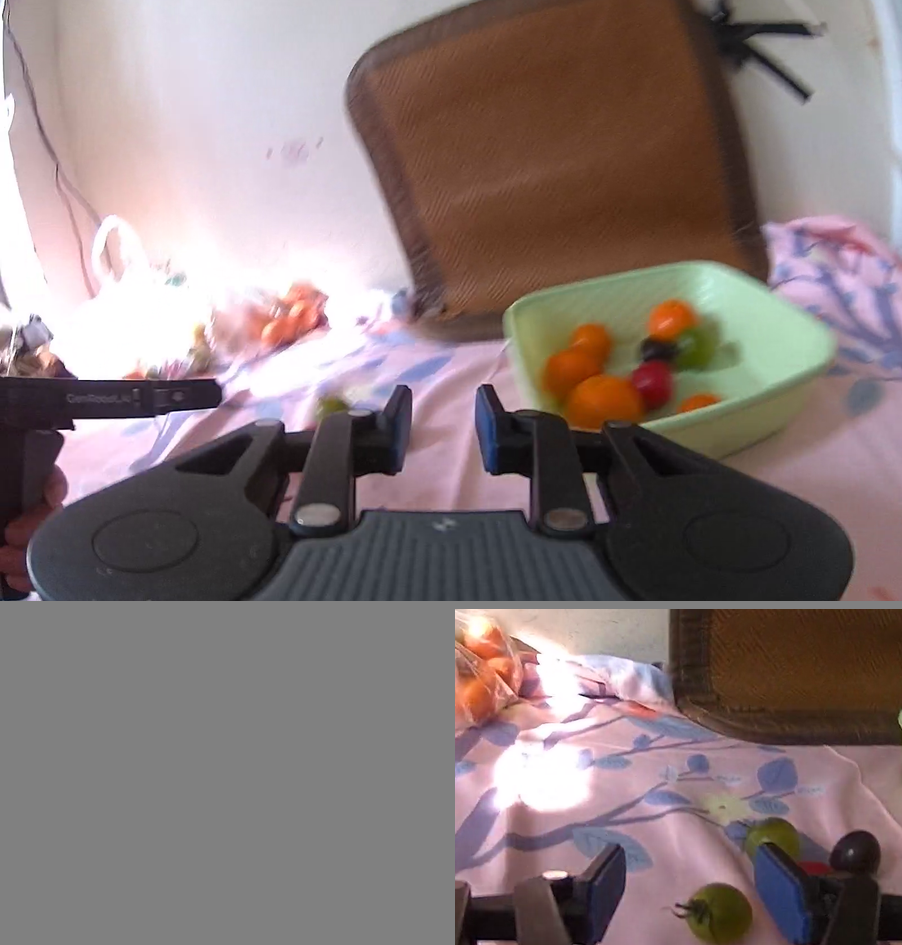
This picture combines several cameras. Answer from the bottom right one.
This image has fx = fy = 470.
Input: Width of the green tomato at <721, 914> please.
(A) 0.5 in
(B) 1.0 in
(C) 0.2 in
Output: B
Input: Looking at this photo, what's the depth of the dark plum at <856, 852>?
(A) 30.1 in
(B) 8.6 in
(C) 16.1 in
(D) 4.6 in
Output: B
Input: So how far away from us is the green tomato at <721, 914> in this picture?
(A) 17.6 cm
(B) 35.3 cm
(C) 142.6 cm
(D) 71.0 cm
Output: A
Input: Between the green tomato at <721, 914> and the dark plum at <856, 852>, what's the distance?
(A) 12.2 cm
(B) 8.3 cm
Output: B
